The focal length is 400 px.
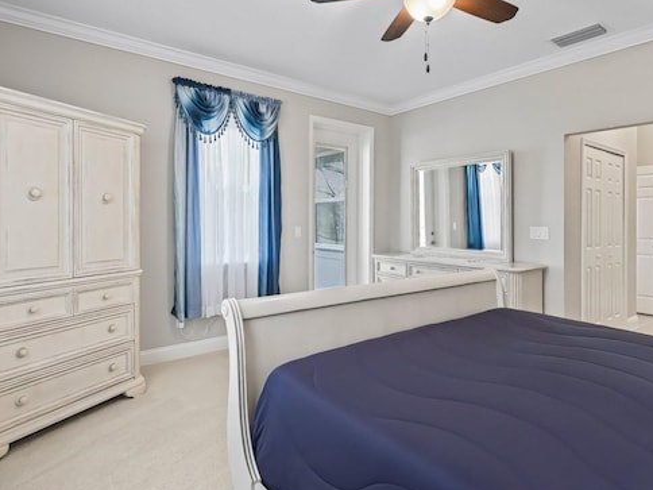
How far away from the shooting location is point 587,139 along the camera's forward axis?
393cm

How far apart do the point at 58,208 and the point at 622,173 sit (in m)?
5.39

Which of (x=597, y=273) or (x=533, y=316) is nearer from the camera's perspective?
(x=533, y=316)

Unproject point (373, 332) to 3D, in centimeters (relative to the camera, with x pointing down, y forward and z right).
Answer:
(41, 193, 21)

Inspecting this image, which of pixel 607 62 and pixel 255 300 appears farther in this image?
pixel 607 62

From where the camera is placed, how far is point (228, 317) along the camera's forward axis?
149cm

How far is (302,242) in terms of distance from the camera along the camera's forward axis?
14.0 feet

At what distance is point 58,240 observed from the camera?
2233 mm

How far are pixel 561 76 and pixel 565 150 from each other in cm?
64

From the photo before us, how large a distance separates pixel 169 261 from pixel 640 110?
391 cm

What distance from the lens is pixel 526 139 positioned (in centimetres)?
382

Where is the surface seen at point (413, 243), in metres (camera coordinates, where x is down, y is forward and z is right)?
(-0.03, 4.81, 1.01)

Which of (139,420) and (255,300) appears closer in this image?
(255,300)

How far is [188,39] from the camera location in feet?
9.91

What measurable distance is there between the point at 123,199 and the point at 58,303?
0.76 meters

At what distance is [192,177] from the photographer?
3.36 m

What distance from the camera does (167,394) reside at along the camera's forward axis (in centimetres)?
277

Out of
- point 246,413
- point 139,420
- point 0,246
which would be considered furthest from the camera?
point 139,420

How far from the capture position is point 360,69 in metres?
3.72

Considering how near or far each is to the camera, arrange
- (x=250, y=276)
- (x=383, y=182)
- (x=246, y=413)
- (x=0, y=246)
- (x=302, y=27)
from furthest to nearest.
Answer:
(x=383, y=182) → (x=250, y=276) → (x=302, y=27) → (x=0, y=246) → (x=246, y=413)

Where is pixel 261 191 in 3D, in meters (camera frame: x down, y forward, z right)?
(-0.53, 3.84, -0.65)

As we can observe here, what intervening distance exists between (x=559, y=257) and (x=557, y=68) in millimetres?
1650

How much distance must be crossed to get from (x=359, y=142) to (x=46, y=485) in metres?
4.31
